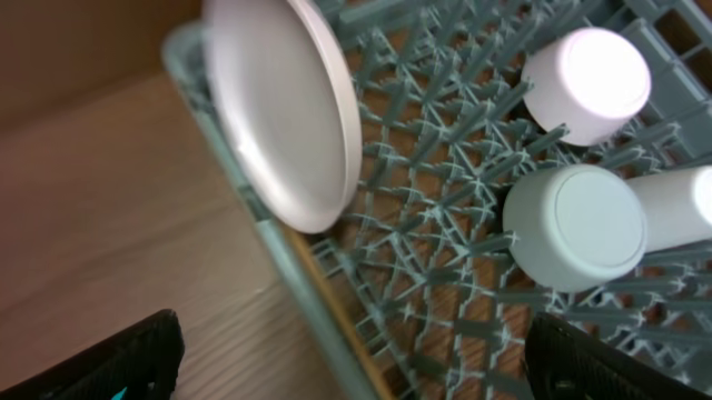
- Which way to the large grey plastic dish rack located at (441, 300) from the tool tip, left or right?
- Right.
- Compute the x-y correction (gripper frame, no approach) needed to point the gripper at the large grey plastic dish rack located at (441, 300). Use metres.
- Right 0.083 metres, then down 0.162 metres.
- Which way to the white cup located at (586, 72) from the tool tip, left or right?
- Right.
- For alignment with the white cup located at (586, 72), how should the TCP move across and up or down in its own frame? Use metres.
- Right 0.218 metres, then up 0.039 metres.
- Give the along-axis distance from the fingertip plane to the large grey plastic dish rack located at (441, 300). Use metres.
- 0.203 metres.
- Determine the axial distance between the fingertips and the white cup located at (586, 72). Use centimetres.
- 28.5 centimetres.
